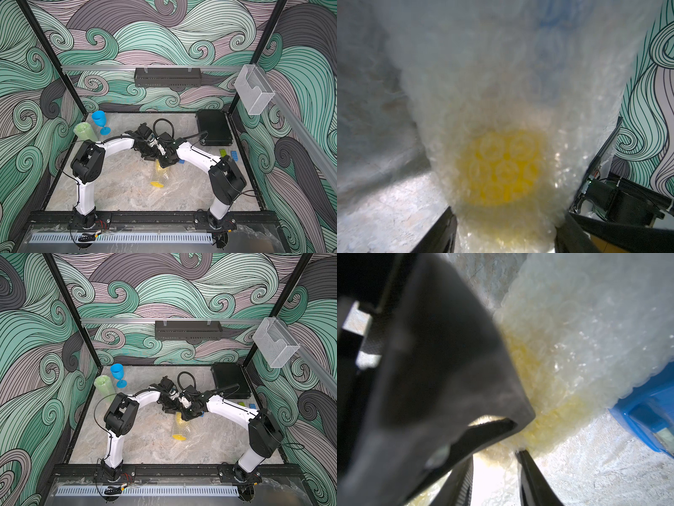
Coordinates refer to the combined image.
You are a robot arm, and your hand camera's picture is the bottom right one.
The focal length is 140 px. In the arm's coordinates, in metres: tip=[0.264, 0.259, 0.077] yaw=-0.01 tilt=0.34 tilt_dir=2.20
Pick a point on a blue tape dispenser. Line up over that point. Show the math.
Blue tape dispenser: pixel (656, 410)
Going straight down, the gripper lands at: (506, 412)
Error right in the picture ~ 0.112 m
Error up in the picture ~ 0.027 m
Picture right, in the arm's axes = (cos(yaw), sin(yaw)) = (cos(-0.01), sin(-0.01)) = (1.000, -0.010)
Picture up, in the arm's axes = (-sin(yaw), cos(yaw)) = (0.010, 1.000)
Move = error right * picture right + error up * picture up = 0.112 * (1.000, -0.010) + 0.027 * (0.010, 1.000) = (0.112, 0.026) m
Goal = tip + move = (0.264, 0.259) + (0.112, 0.026) = (0.376, 0.285) m
Distance to move = sqrt(0.112**2 + 0.026**2) = 0.115 m
Lined up to begin with (within 0.02 m)? 0.115 >= 0.02, so no
